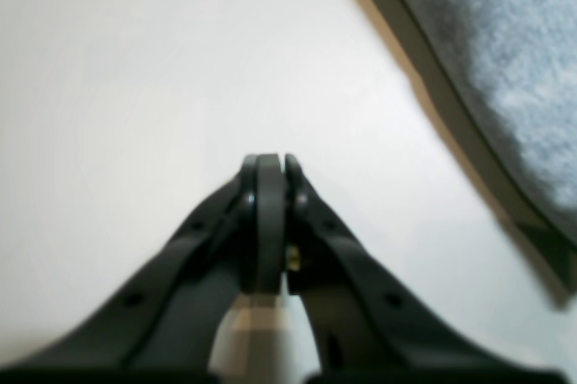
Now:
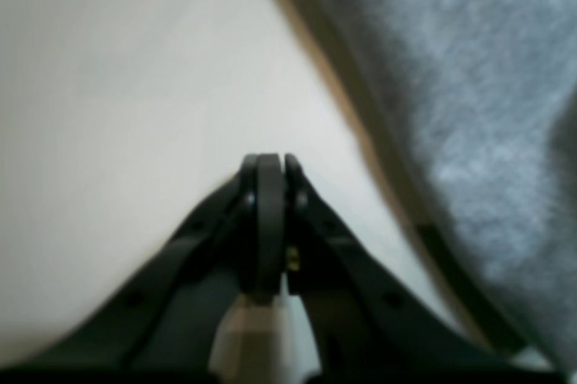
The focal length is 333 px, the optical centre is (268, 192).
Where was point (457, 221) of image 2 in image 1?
[524, 147]
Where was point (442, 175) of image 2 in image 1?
[507, 101]
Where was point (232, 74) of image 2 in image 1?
[276, 21]
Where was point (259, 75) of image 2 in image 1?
[303, 19]
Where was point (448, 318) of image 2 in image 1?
[514, 255]
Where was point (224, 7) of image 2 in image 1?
out of view
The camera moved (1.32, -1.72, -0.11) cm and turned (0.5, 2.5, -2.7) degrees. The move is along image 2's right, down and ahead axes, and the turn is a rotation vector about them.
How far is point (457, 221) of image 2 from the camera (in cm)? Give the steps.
Match in image 1: (524, 147)
Lens distortion: small
With the camera's turn undone = (524, 147) rotated by (-0.5, -2.5, 2.7) degrees = (503, 163)
Parallax in y = 163 - 221 = -58 px
Pixels from centre = 163 - 192 = -29 px
Depth = (focal length * move down - pixels from centre * move ahead) / parallax = (333 * (-1.72) - (-29) * (-0.11)) / (-58) = (-572.76 - 3.19) / (-58) = -575.95 / (-58) = 9.9 cm
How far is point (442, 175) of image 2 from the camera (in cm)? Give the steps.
Match in image 1: (507, 101)
Lens distortion: small
With the camera's turn undone = (507, 101) rotated by (-0.5, -2.5, 2.7) degrees = (489, 117)
Parallax in y = 117 - 175 = -58 px
Pixels from centre = 117 - 192 = -75 px
Depth = (focal length * move down - pixels from centre * move ahead) / parallax = (333 * (-1.72) - (-75) * (-0.11)) / (-58) = (-572.76 - 8.25) / (-58) = -581.01 / (-58) = 10.0 cm
